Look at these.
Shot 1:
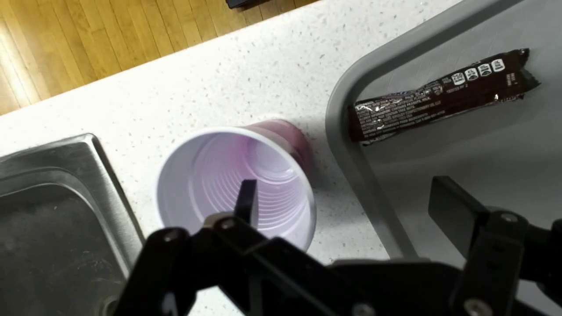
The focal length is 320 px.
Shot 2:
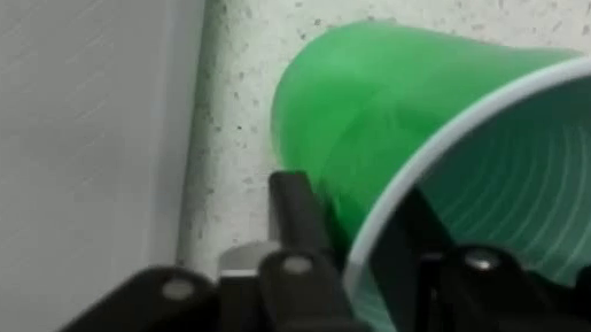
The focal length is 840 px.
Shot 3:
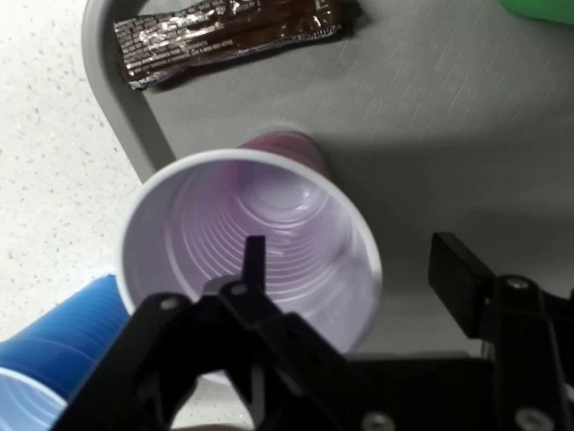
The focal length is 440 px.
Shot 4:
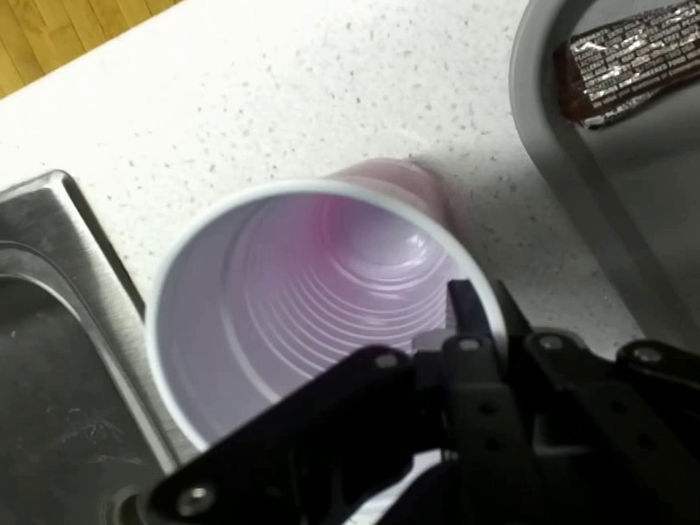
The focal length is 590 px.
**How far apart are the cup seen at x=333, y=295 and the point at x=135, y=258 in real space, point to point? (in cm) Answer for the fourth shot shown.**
They're about 13.4 cm apart.

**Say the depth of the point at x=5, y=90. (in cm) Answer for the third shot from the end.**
Maybe 24.1 cm.

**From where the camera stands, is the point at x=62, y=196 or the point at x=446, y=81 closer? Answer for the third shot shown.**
Should be the point at x=446, y=81.

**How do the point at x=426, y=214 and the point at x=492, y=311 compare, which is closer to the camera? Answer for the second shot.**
The point at x=492, y=311, I think.

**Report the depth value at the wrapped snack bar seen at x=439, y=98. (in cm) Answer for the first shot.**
The depth is 23.2 cm.

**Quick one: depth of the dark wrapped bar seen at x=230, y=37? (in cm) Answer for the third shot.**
Close to 21.9 cm.

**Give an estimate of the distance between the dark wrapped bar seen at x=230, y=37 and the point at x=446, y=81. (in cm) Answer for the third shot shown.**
roughly 11.3 cm

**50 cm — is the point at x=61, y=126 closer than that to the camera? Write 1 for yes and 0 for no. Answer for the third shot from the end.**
1

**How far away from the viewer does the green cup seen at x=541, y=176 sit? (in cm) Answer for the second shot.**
I'd estimate 20.8 cm.

